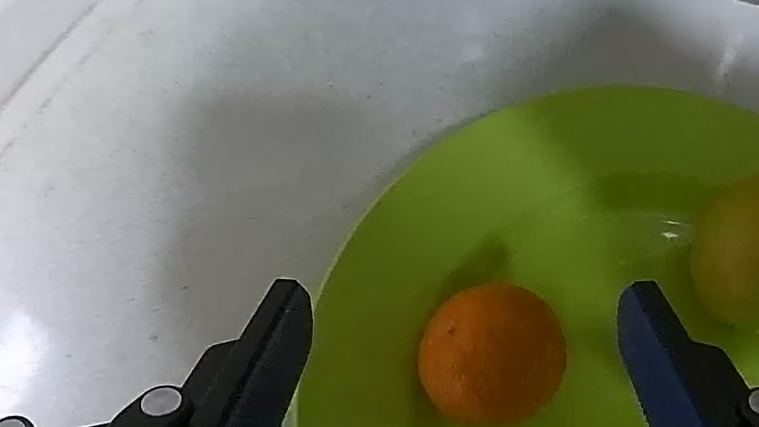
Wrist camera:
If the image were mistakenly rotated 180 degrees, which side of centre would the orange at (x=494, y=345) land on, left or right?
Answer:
Left.
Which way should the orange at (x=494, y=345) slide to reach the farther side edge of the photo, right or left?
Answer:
Left.
